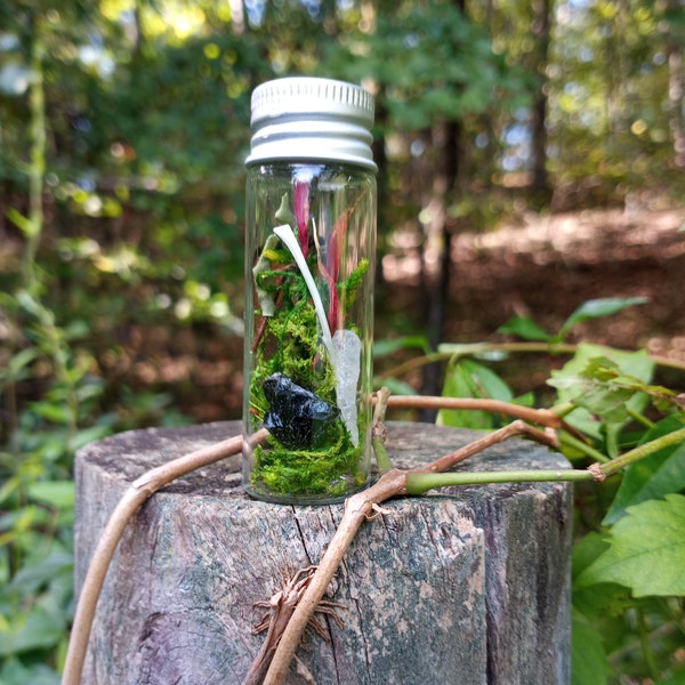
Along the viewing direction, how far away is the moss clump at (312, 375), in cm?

I'd say 17.0 centimetres.

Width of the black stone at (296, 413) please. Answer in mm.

I'd estimate 14 millimetres.

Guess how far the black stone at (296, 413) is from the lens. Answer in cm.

I'd say 16.6 centimetres.

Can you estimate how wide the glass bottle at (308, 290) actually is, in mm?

It's about 22 millimetres across.

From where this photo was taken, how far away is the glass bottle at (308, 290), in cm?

The glass bottle at (308, 290) sits about 17.0 centimetres away.

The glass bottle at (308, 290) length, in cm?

Looks like 7.3 centimetres.

